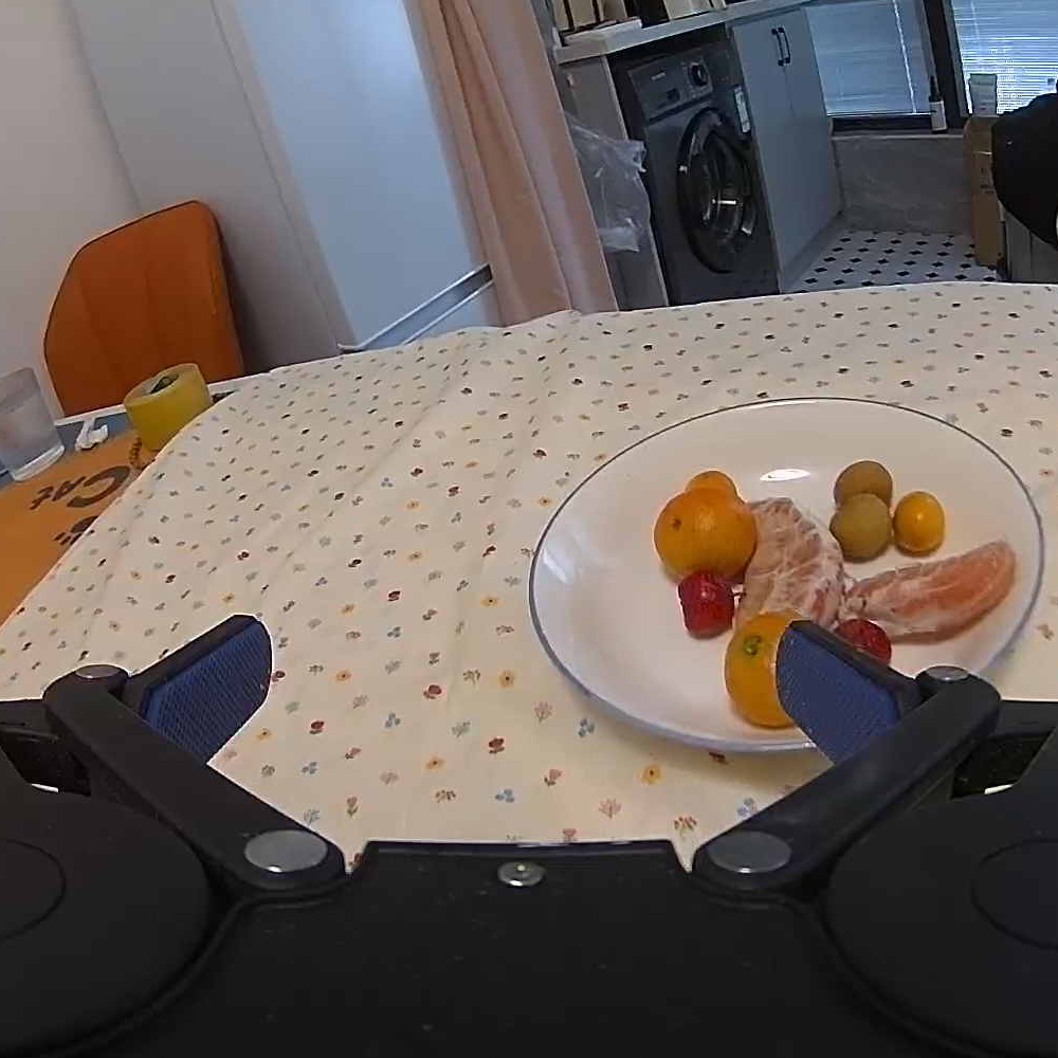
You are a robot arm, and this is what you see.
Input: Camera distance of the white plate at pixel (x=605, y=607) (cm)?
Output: 32.4 cm
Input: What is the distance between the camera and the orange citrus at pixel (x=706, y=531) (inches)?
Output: 12.3 in
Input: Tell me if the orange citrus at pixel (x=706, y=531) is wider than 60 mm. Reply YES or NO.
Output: NO
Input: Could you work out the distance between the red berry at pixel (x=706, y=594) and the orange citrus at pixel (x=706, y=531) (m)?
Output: 0.027 m
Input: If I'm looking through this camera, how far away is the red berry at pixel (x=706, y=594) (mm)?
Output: 301 mm
